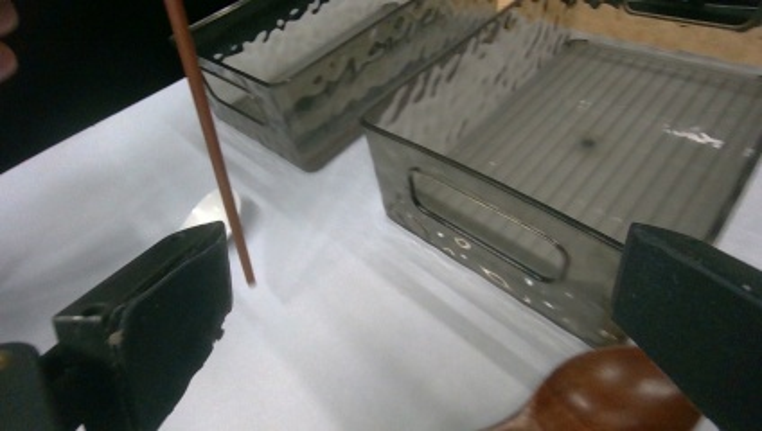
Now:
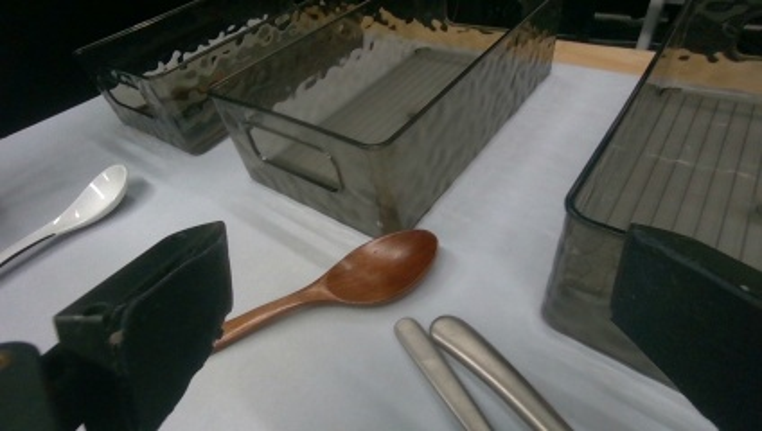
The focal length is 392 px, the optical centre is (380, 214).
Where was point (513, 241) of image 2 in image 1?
out of view
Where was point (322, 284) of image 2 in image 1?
[532, 413]
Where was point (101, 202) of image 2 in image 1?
hidden
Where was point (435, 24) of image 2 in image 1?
[607, 9]
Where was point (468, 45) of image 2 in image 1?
[649, 41]
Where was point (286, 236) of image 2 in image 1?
[449, 313]
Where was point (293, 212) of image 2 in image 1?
[452, 277]
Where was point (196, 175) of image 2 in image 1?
[315, 201]
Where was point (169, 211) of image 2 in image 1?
[289, 251]
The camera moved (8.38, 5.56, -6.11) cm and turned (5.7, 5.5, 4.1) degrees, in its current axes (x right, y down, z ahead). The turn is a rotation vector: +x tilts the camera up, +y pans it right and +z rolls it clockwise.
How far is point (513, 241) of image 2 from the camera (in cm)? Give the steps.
Match in image 1: out of view, so can't triangulate
Depth ≈ 23.2 cm
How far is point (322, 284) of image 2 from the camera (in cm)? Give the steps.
Match in image 1: (532, 413)
Lens distortion: small
Without the rotation = (532, 413) rotated by (-5.7, -5.5, -4.1) degrees = (513, 446)
Parallax in x = 513 - 322 = 191 px
Pixels from centre = 513 - 380 = 133 px
Depth = (focal length * move right - pixels from centre * move ahead) / parallax = (392 * 8.38 - 133 * (-6.11)) / 191 = (3284.96 - (-812.63)) / 191 = 4097.59 / 191 = 21.5 cm
